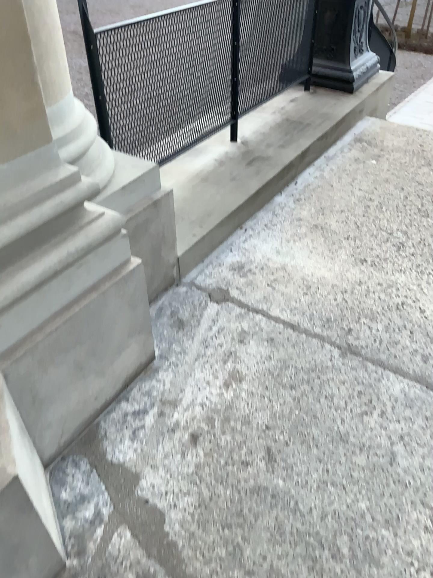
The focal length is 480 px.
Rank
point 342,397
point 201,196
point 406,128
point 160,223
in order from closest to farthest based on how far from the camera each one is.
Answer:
point 342,397, point 160,223, point 201,196, point 406,128

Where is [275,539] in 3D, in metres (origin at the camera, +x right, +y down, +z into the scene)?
(0.17, 0.72, 1.34)

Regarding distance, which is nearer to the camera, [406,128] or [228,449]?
[228,449]

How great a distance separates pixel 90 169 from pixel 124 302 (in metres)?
0.46

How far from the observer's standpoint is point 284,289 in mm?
2199

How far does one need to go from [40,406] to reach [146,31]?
5.31 feet

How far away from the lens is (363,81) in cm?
404

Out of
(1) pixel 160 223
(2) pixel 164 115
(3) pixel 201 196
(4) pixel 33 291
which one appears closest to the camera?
(4) pixel 33 291

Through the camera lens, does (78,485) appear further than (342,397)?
No

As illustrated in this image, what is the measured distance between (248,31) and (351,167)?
42.3 inches

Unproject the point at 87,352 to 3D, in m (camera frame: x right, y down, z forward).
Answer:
(-0.39, 0.21, 1.47)

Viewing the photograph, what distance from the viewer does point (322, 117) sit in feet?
11.4

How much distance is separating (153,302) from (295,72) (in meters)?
2.33

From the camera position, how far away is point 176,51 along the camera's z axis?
2311mm

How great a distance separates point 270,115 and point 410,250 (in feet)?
5.28

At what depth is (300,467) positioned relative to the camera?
4.96 feet

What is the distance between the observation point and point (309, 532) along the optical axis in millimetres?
1354

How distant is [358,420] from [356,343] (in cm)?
37

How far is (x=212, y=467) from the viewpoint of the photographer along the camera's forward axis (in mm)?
1518

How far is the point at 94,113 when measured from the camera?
6.42 ft

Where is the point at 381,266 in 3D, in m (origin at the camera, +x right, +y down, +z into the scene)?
(0.80, -0.08, 2.32)

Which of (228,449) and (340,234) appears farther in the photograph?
(340,234)

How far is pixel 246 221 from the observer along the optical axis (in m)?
2.58
